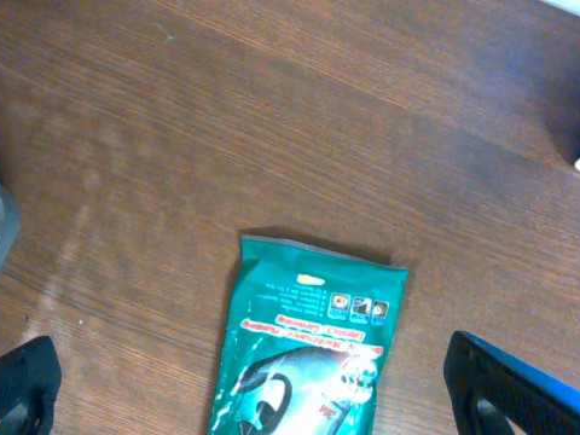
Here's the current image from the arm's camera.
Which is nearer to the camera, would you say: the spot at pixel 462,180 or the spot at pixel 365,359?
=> the spot at pixel 365,359
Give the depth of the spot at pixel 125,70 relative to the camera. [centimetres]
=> ~33.4 centimeters
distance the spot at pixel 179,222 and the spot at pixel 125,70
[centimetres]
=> ~14.4 centimeters
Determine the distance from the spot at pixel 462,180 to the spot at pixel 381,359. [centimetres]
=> ~17.5 centimeters
